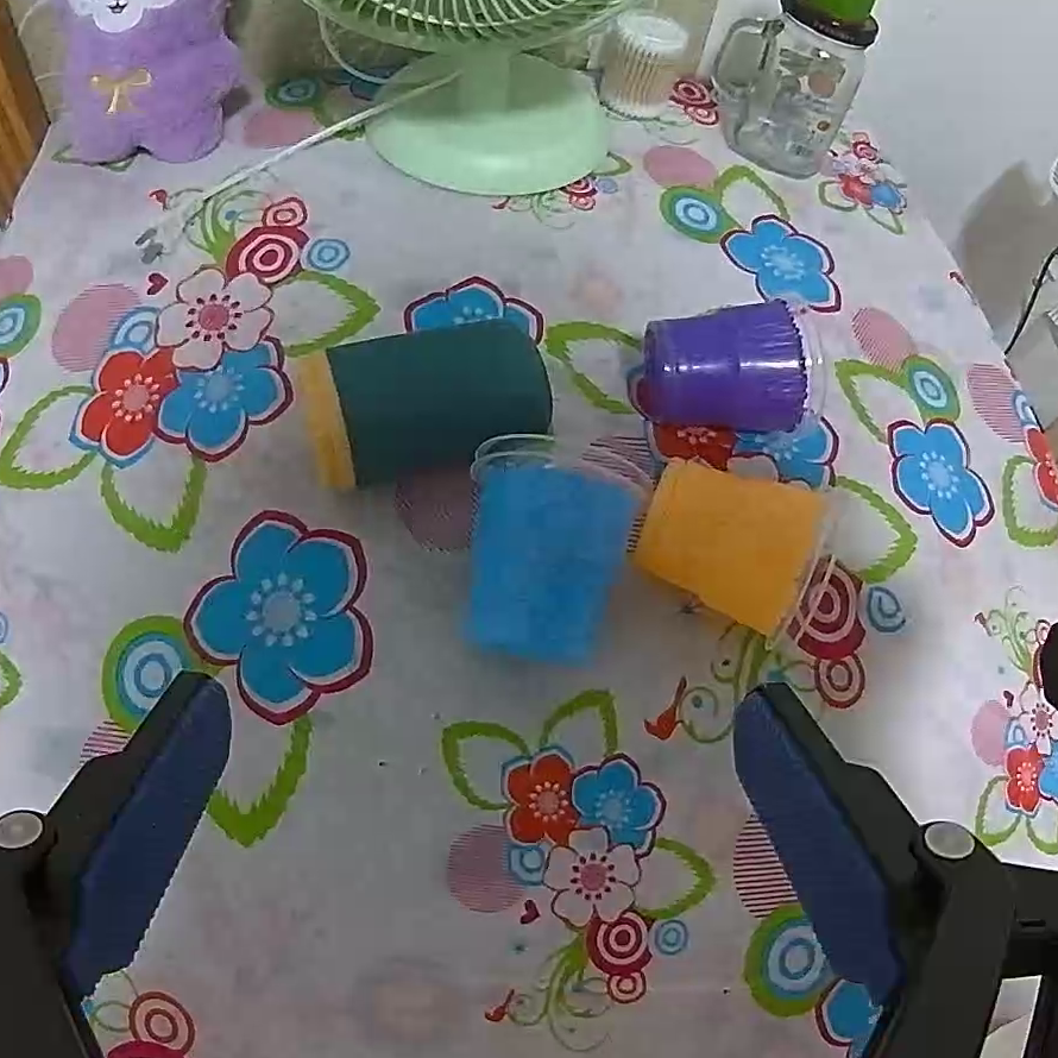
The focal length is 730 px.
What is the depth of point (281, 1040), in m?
0.232
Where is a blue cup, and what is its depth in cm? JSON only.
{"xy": [552, 526], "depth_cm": 28.2}
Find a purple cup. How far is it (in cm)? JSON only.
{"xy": [737, 370], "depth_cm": 33.4}
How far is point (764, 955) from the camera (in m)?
0.258
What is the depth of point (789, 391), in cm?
33.1
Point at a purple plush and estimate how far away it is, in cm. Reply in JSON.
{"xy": [149, 75], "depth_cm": 39.7}
